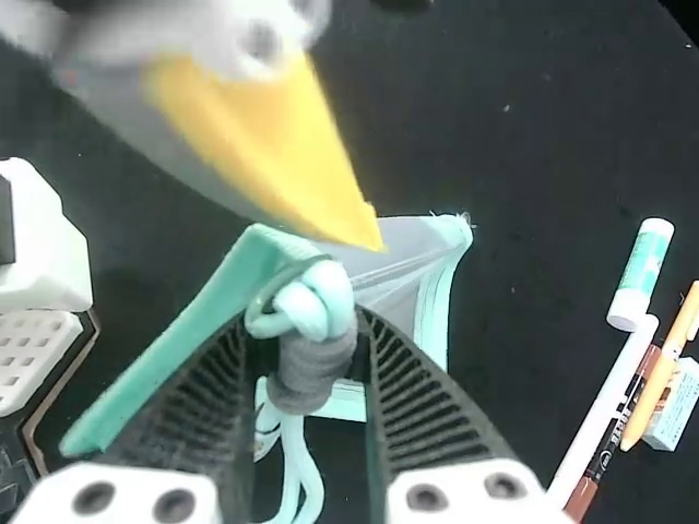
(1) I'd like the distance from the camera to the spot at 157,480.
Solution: 7.5 cm.
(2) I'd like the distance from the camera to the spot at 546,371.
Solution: 29.8 cm.
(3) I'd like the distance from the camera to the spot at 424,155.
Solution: 31.9 cm.
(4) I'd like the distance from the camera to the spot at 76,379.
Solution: 25.2 cm.
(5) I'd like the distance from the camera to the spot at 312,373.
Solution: 11.8 cm.
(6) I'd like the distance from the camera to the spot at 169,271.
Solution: 27.3 cm.
